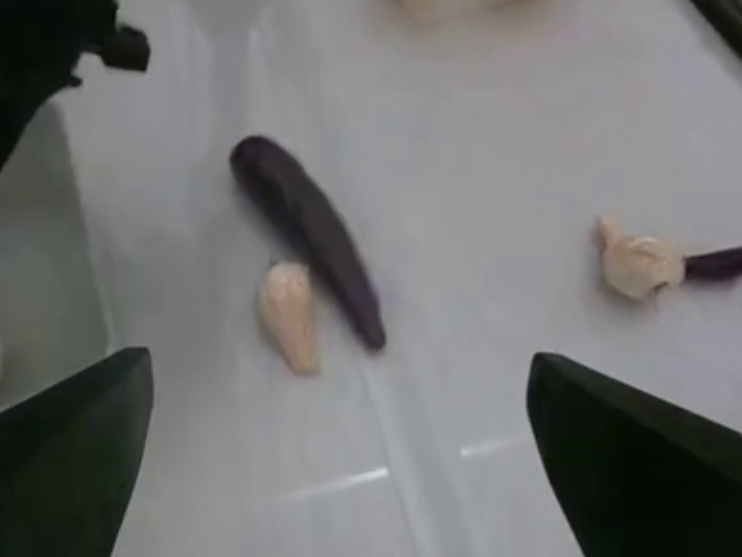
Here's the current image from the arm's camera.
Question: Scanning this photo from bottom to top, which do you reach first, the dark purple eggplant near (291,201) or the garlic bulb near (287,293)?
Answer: The garlic bulb.

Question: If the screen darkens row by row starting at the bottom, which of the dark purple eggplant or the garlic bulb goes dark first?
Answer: The garlic bulb.

